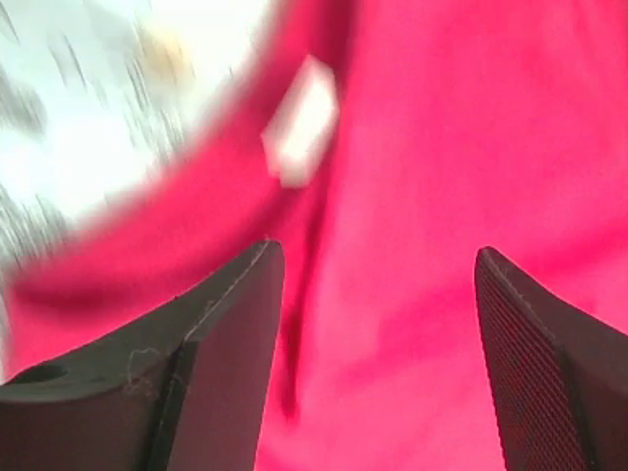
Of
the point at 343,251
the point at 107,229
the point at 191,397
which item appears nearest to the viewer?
the point at 191,397

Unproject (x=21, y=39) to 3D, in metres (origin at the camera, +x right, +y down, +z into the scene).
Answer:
(-0.069, -0.046, 0.153)

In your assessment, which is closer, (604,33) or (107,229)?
(107,229)

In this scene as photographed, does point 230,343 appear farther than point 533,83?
No

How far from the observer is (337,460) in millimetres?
276

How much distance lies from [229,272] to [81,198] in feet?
0.246

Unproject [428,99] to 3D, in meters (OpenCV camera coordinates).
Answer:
(0.037, -0.044, 0.201)

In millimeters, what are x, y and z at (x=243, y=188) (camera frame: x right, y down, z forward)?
(-20, -14, 190)

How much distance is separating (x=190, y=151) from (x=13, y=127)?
4.5 cm

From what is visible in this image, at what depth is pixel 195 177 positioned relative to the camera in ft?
0.605

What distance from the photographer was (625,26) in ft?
0.701

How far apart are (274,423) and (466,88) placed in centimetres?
14.6

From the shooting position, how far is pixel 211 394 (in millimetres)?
97

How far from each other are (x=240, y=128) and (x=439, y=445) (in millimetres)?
189

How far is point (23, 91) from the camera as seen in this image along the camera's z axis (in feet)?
0.523

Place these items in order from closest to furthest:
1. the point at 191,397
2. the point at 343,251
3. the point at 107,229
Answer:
the point at 191,397 < the point at 107,229 < the point at 343,251

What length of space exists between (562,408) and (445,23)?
0.144 metres

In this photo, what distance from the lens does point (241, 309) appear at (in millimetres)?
114

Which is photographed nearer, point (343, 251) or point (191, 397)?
point (191, 397)

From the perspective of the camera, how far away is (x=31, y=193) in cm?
17.5

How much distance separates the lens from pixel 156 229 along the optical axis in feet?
0.612

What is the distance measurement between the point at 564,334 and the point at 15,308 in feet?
0.511

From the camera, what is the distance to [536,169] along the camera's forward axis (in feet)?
0.768
